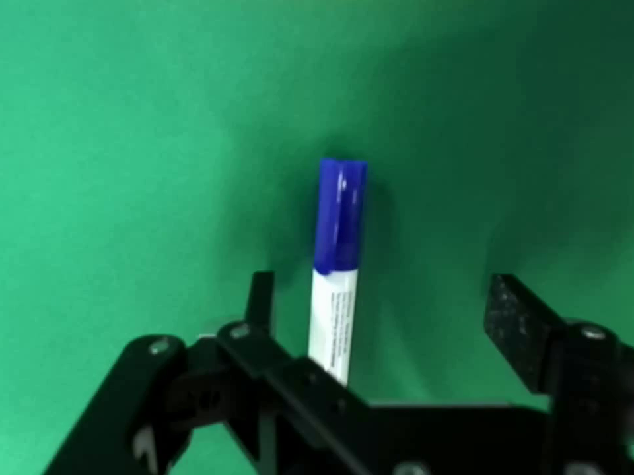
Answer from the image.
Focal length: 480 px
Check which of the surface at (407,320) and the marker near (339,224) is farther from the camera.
the surface at (407,320)
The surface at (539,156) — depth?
about 17.3 cm
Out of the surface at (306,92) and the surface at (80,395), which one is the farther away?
the surface at (80,395)
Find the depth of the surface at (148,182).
about 16.7 cm
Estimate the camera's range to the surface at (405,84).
about 16.4 cm
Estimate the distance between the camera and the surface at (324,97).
about 16.3 cm
